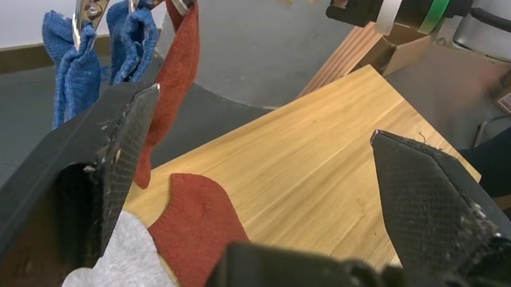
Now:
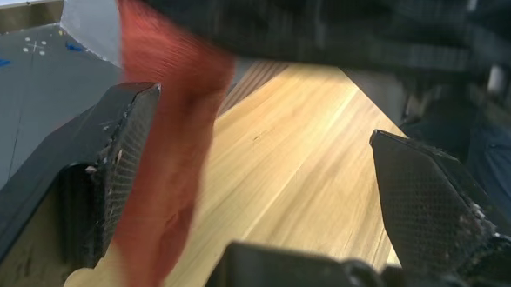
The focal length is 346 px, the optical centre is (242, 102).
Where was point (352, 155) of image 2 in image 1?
hidden
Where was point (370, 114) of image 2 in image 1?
[413, 119]
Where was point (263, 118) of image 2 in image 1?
[321, 109]
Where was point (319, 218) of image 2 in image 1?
[357, 183]
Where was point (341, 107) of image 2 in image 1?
[386, 110]
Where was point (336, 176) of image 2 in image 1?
hidden
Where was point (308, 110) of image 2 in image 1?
[357, 108]
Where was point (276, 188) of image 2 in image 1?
[326, 157]
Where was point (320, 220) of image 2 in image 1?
[358, 184]
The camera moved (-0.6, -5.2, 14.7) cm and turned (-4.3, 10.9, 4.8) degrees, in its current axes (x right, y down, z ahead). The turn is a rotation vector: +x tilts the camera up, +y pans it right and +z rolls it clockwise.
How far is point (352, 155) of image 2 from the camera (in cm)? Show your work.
Same point in image 1: hidden, so can't triangulate
Estimated depth ≈ 42.2 cm
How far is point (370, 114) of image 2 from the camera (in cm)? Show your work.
Same point in image 1: (413, 119)
Lens distortion: small
Corrected for the turn = (413, 119) rotated by (4.3, -10.9, -4.8) degrees = (337, 82)
Shift in x = 337 − 370 = -33 px
Pixels from centre = 337 − 242 = 95 px
Depth = (focal length × move right − pixels from centre × move ahead) / shift = (346 × (-0.6) − 95 × 14.7) / (-33) = (-207.6 − 1396.5) / (-33) = -1604.1 / (-33) = 48.6 cm
